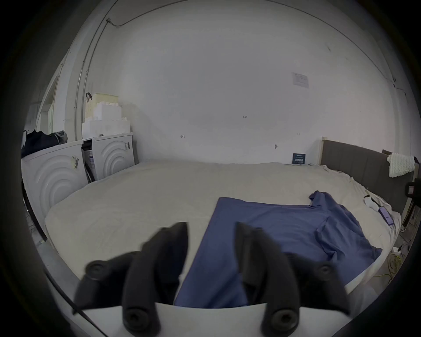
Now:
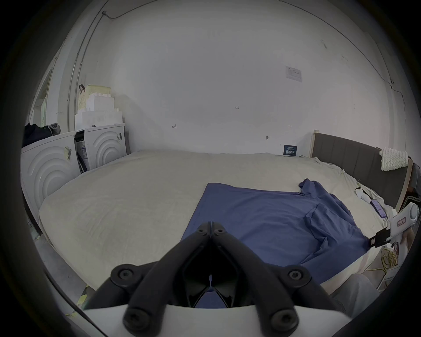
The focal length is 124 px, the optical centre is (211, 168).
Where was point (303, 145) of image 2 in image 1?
[311, 153]
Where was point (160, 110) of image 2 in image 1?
[168, 120]
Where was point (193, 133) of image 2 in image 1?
[202, 143]
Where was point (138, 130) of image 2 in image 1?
[146, 139]
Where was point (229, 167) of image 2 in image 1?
[238, 179]
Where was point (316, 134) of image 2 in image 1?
[324, 141]
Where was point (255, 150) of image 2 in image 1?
[264, 160]
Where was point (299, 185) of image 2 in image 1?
[310, 197]
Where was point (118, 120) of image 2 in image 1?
[125, 129]
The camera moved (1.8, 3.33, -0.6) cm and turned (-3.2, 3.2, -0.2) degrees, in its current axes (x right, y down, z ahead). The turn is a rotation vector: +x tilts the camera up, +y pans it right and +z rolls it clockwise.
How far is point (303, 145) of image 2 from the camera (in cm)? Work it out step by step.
Same point in image 1: (311, 153)
Lens distortion: too large to triangulate
Depth ~ 117.4 cm
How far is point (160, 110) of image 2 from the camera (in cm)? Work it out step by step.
Same point in image 1: (168, 120)
Lens distortion: too large to triangulate
Depth ~ 117.4 cm
